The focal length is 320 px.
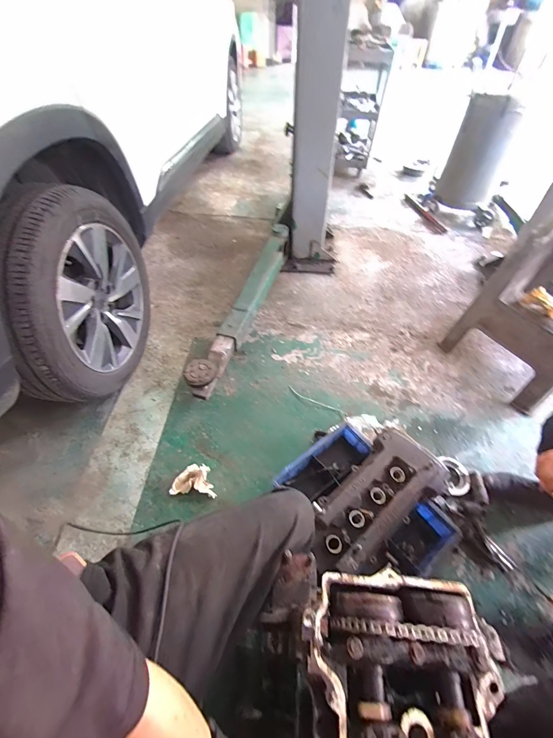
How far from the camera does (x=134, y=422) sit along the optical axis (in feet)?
3.80

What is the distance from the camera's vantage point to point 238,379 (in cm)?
127.9

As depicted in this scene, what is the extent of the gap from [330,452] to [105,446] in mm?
788

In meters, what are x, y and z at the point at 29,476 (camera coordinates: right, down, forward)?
(-0.808, 0.352, 1.041)

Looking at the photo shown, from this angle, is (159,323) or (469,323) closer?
(469,323)

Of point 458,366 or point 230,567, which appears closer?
point 230,567

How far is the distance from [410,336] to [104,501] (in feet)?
4.55

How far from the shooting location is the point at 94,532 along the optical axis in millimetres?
949

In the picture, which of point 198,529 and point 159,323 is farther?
point 159,323

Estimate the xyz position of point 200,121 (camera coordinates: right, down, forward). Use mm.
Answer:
(-469, -1522, 1962)

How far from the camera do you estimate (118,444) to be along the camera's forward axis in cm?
112.5

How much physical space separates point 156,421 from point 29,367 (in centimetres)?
44.4

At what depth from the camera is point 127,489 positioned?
1.01 meters

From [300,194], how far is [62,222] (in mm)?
1123

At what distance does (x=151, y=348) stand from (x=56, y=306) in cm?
55.2

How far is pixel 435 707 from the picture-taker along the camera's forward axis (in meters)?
0.37

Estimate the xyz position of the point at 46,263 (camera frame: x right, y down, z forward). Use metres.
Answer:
(-0.566, -0.260, 0.782)

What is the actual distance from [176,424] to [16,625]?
99.0 centimetres

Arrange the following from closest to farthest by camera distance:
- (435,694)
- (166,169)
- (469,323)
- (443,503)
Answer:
(435,694), (443,503), (469,323), (166,169)

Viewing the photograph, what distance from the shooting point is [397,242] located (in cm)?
208.8

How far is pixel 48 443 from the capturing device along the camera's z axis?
1.12 m

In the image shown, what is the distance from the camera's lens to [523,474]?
3.486 ft

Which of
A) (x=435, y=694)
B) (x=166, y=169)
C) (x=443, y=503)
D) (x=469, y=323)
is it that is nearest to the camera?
(x=435, y=694)
